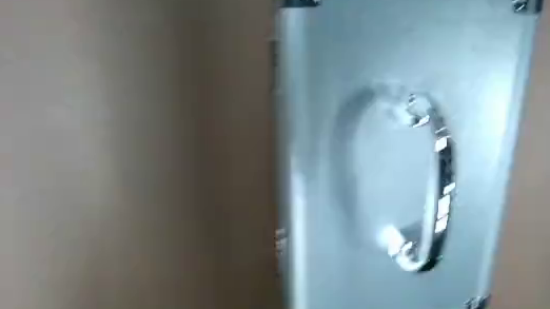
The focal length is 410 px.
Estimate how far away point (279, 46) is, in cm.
23.3
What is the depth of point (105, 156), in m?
0.377
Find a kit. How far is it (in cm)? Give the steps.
Pixel: (401, 145)
Endpoints: (277, 148), (512, 161)
Size in the image = sqrt((512 - 277)**2 + (161 - 148)**2) = 235 px
Real size ~ 15.9 cm
Distance from the camera = focal length * real size / size in the image = 410 * 15.9 / 235 = 27.7 cm
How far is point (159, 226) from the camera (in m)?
0.410
